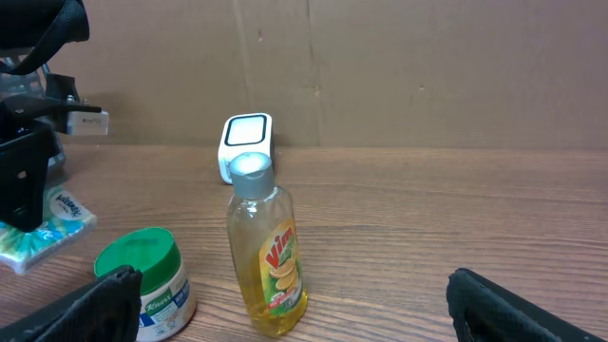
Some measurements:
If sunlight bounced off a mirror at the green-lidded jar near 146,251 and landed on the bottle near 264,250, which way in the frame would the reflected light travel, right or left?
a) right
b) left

a

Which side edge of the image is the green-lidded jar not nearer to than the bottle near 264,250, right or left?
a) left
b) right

b

